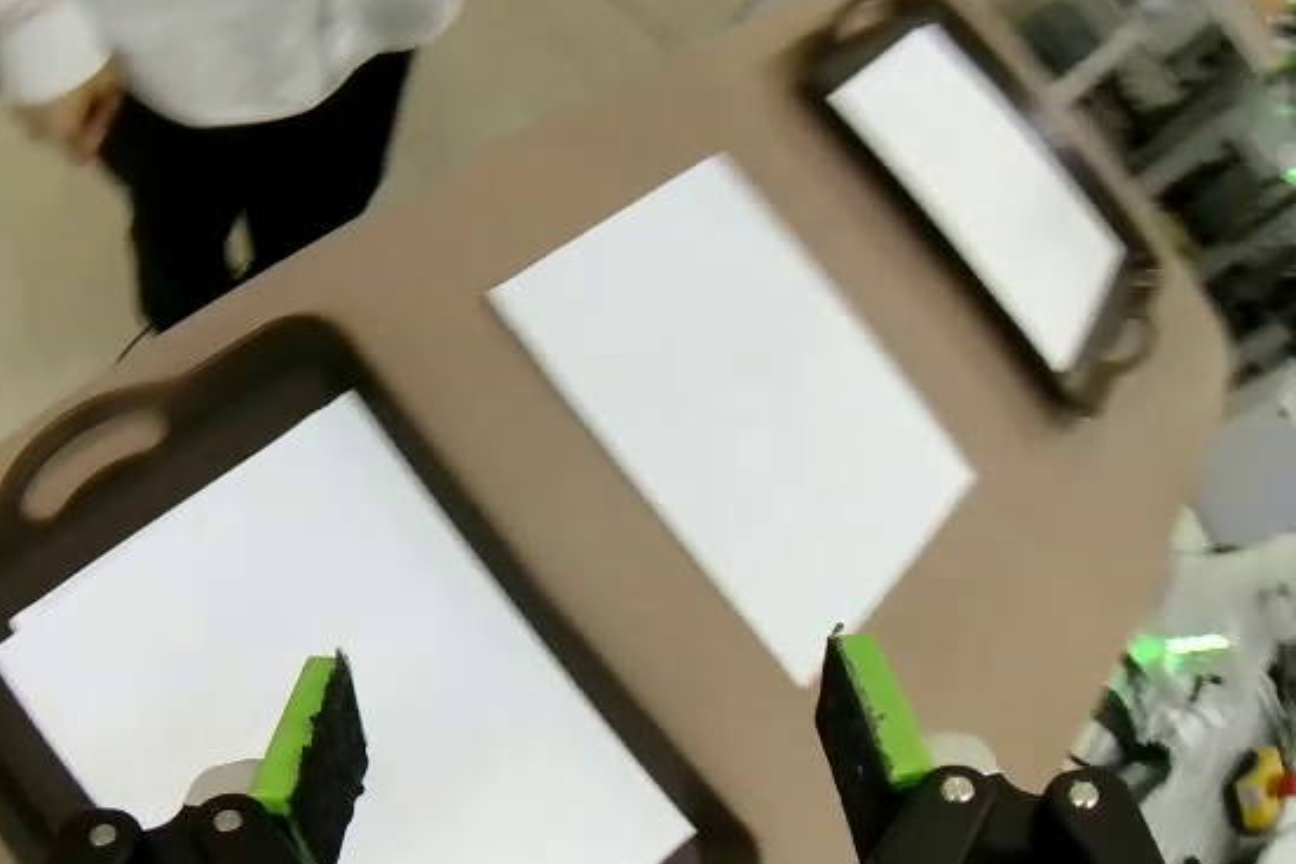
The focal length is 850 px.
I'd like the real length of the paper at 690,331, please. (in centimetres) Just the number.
29.7

